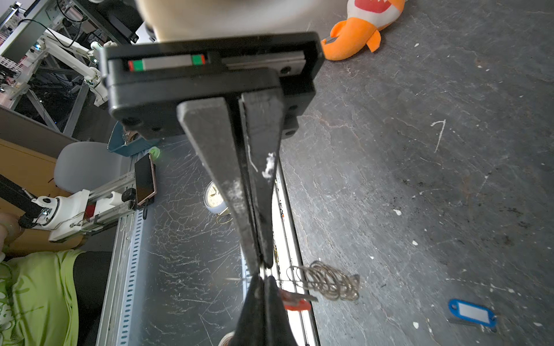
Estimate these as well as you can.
Estimate the camera's range to the point at (161, 238). Roughly is fine. Don't use digits. Five hundred fifty millimetres
Can you tell if the point at (167, 105) is closer to the camera than the point at (428, 138)? Write 1 for yes and 0 for no. 1
Give the depth of the point at (193, 189) relative to the camera. Roughly is fine. Don't use digits. Five hundred sixty-eight millimetres
